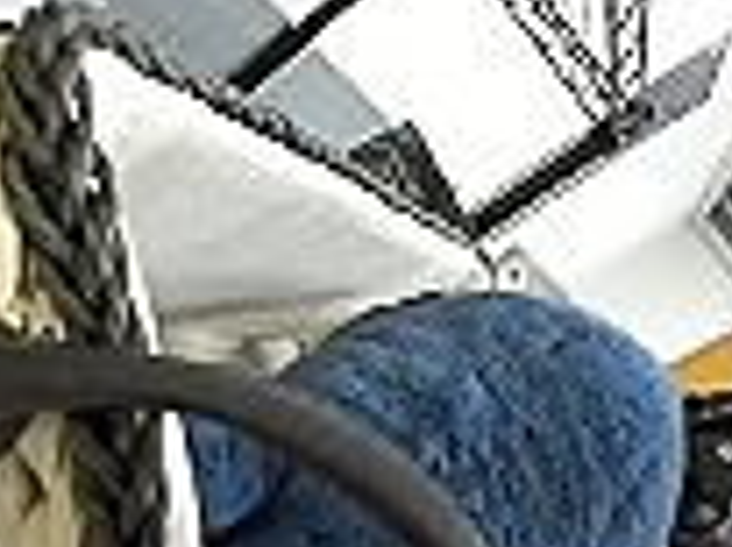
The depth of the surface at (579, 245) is 10.6 feet.
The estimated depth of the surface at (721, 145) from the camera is 9.1 feet.
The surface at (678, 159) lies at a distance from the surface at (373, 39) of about 6.7 feet.
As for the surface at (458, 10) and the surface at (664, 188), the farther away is the surface at (664, 188).
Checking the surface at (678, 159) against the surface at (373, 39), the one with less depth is the surface at (373, 39).
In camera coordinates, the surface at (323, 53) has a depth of 3.0 feet.
